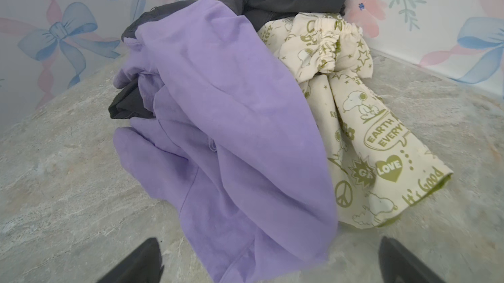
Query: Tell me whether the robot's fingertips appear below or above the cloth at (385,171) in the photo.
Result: below
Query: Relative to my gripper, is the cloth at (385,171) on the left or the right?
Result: right
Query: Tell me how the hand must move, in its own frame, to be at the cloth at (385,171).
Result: right: 12.9 cm, down: 7.2 cm, forward: 13.7 cm
